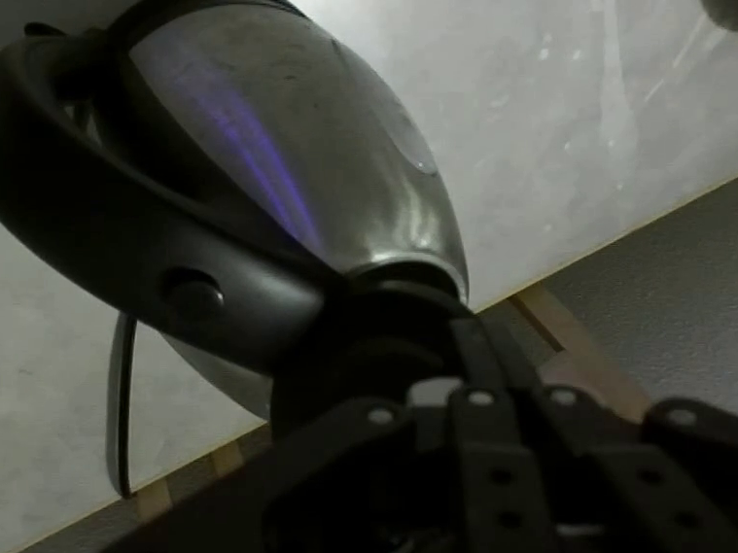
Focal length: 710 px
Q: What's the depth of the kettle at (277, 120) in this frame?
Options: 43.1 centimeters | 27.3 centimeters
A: 27.3 centimeters
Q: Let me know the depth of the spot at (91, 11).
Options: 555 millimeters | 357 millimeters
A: 357 millimeters
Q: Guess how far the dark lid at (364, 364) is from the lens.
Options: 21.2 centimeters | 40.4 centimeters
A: 21.2 centimeters
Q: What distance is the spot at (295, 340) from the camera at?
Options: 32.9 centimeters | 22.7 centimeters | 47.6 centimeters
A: 22.7 centimeters
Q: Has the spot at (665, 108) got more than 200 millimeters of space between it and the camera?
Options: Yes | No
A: Yes
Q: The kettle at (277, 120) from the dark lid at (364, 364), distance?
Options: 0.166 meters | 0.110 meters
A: 0.110 meters
